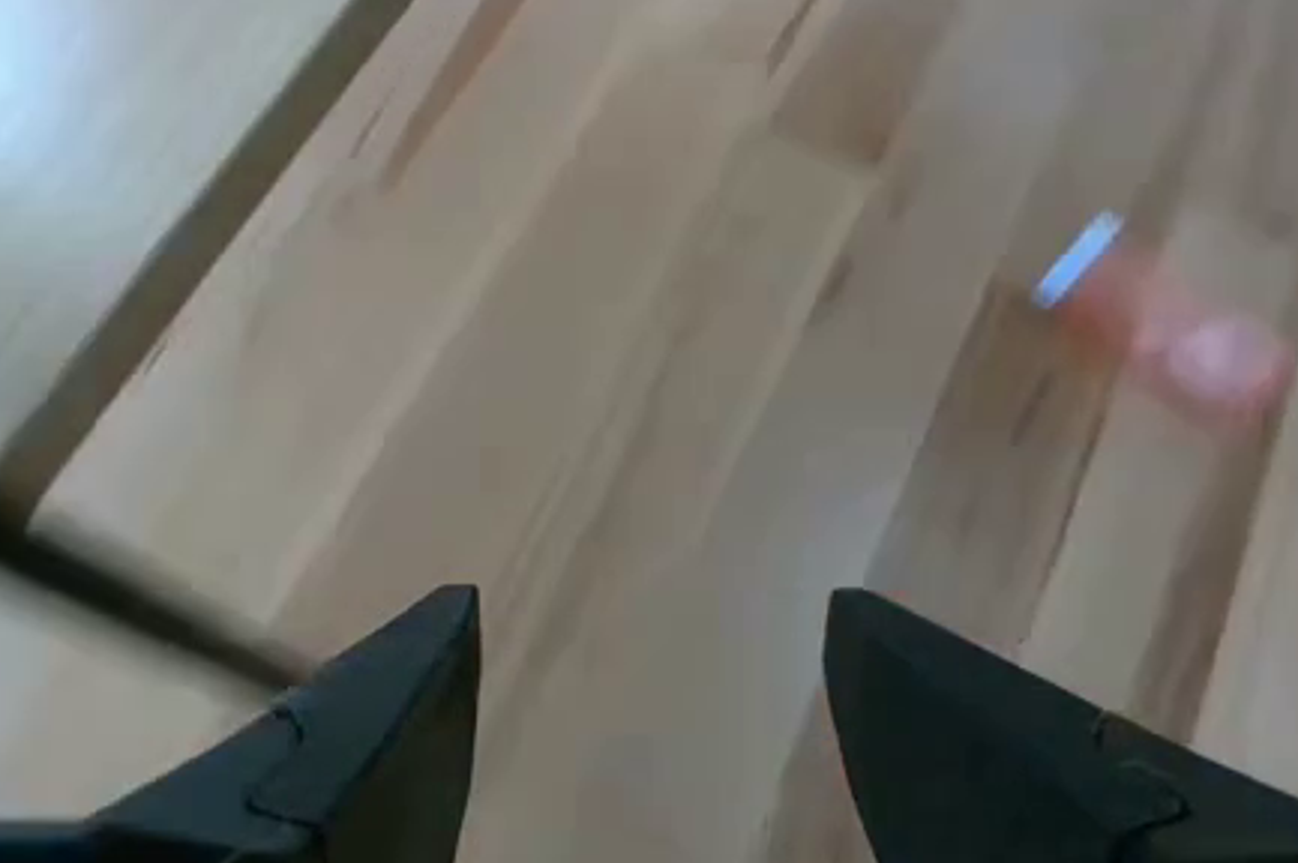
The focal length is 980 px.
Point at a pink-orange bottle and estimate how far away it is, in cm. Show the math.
Location: (1206, 355)
Edges: (1065, 256), (1275, 405)
Size in the image = √((1275 - 1065)² + (405 - 256)²) = 257 px
True size ≈ 7.3 cm
Depth = focal length · true size / size in the image = 980 · 7.3 / 257 = 27.8 cm
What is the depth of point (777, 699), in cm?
24.0
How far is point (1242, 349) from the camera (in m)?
0.271
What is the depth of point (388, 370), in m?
0.278
